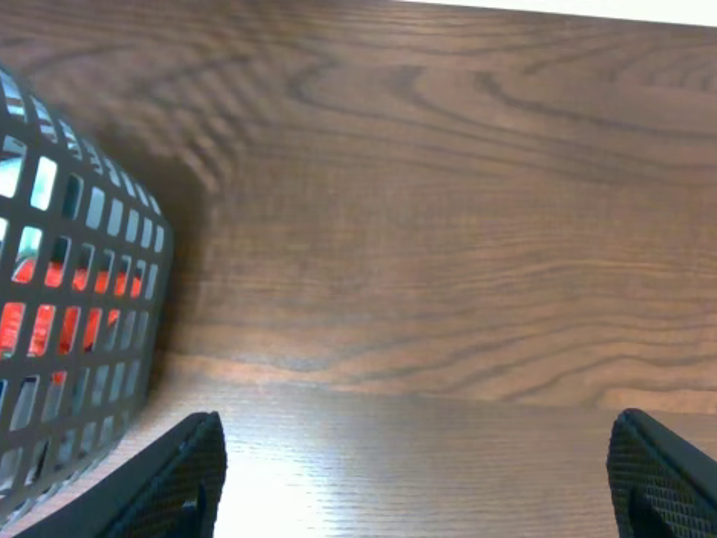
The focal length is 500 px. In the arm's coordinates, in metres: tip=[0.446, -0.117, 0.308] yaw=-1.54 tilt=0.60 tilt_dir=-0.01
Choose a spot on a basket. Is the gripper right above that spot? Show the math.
Basket: at (54, 239)
Spot straight below the gripper: (410, 379)
Gap right in the picture ≈ -0.189 m
Gap up in the picture ≈ 0.077 m
Picture right, in the arm's axes = (cos(yaw), sin(yaw)) = (cos(-1.54), sin(-1.54)) = (0.031, -1.000)
Picture up, in the arm's axes = (-sin(yaw), cos(yaw)) = (1.000, 0.031)
Move = gap right × picture right + gap up × picture up = -0.189 × (0.031, -1.000) + 0.077 × (1.000, 0.031) = (0.071, 0.191) m
New position = tip + move = (0.446, -0.117) + (0.071, 0.191) = (0.517, 0.074) m
Distance to move = √(0.071² + 0.191²) = 0.204 m
Lined up (within 0.02 m)? 0.204 ≥ 0.02, so no
